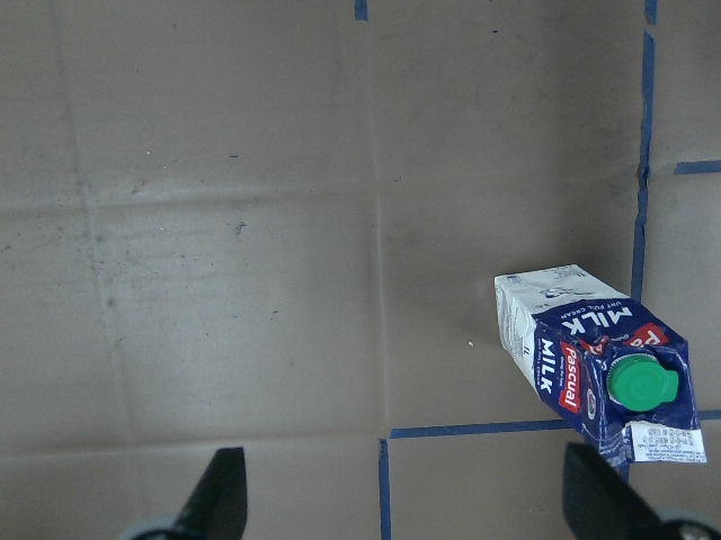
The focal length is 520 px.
the green cap left/right of gripper: right
fingertip plane to the green cap: 130 millimeters
